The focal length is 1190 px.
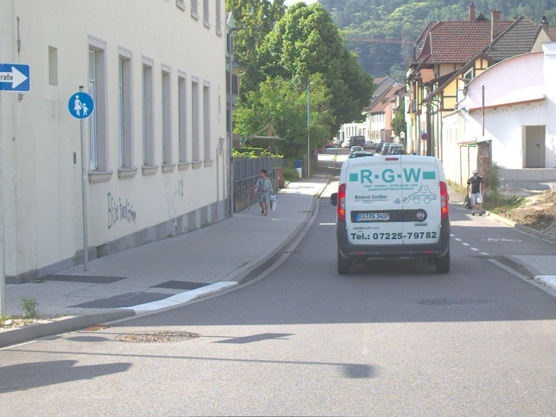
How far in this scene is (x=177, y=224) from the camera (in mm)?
27623

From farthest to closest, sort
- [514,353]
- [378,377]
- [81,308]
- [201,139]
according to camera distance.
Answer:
[201,139], [81,308], [514,353], [378,377]

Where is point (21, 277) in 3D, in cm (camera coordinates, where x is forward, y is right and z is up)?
(1595, -344, -93)

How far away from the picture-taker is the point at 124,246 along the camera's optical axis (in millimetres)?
21928

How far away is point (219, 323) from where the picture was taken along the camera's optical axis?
1234cm

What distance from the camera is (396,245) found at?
17.8m

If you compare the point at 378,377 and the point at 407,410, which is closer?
the point at 407,410

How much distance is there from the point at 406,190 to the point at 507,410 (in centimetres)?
1033

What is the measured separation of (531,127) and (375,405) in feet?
170

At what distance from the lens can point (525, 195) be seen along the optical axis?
1762 inches

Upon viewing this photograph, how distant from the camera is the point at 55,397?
324 inches

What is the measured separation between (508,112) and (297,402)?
5227cm

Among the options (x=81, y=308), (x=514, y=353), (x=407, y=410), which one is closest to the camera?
(x=407, y=410)

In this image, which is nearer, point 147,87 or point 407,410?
point 407,410

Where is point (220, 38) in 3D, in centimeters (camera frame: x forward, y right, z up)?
(3565, -172, 506)

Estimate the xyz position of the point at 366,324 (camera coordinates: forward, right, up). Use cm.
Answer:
(1200, 89, -116)

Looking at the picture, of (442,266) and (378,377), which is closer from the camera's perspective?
(378,377)

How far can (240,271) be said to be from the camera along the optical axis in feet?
60.0

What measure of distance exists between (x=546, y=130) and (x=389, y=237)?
43052mm

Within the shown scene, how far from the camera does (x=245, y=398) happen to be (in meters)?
8.00

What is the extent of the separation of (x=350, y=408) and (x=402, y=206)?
10166 millimetres

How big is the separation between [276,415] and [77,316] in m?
5.35

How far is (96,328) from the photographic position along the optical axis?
12165 millimetres
